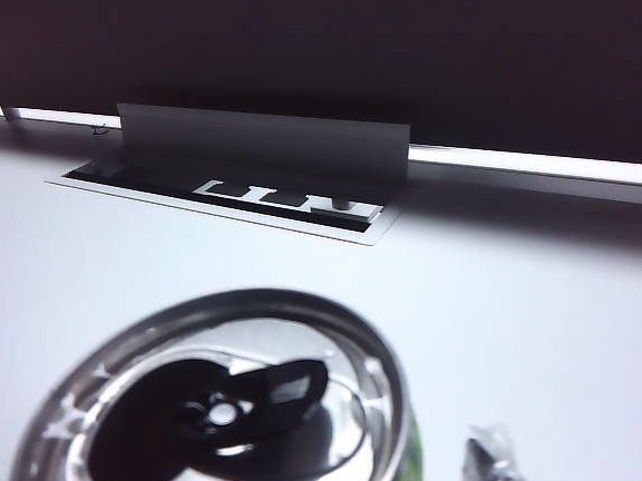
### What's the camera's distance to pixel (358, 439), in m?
Roughly 0.234 metres.

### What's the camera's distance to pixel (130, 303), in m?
Roughly 0.344 metres.

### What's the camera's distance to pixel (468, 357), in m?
Roughly 0.266 metres.

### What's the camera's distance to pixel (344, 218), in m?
Roughly 0.407 metres.

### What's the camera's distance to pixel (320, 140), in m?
Roughly 0.469 metres.

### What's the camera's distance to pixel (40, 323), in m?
Roughly 0.337 metres.

